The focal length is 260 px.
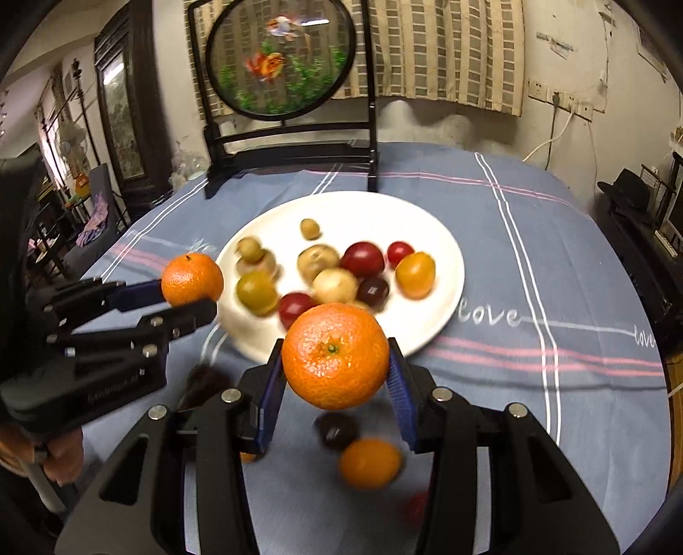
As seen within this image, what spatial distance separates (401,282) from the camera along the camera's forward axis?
9.18 inches

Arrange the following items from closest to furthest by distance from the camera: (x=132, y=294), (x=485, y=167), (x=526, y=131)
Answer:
(x=132, y=294) < (x=485, y=167) < (x=526, y=131)

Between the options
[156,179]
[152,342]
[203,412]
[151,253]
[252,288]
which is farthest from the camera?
[156,179]

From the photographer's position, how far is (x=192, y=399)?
17.4cm

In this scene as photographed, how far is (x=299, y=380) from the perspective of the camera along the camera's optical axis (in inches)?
3.65

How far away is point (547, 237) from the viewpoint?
0.278m

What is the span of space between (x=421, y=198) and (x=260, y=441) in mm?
392

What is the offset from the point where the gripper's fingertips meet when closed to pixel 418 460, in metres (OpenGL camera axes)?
(0.055, -0.089, -0.015)

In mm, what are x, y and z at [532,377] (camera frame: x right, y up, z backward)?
(164, -83, -165)

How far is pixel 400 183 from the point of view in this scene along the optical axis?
421mm

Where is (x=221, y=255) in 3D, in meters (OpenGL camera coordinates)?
(-0.131, 0.026, -0.275)

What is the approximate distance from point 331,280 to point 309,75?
38.8cm

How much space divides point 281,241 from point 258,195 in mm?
166

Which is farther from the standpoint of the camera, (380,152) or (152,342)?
(380,152)

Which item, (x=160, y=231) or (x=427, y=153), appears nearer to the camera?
(x=160, y=231)

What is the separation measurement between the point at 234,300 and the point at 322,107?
1033 mm

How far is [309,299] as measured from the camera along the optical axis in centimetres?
20.8

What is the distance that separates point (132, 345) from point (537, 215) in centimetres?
47.8

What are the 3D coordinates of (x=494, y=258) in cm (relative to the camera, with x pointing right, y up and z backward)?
(18.4, 2.3, -26.7)

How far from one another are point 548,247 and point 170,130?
1843 millimetres

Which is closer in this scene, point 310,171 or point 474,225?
point 474,225

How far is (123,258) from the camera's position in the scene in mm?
350

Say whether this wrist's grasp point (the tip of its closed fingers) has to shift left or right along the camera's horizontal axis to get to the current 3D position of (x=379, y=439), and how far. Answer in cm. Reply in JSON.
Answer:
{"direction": "right", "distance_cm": 2.8}

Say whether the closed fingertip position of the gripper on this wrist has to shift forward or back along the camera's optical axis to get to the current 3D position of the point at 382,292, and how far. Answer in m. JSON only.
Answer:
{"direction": "forward", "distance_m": 0.096}

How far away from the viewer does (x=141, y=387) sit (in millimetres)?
76

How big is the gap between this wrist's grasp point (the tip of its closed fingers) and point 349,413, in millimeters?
79

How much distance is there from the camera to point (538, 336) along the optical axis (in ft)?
0.615
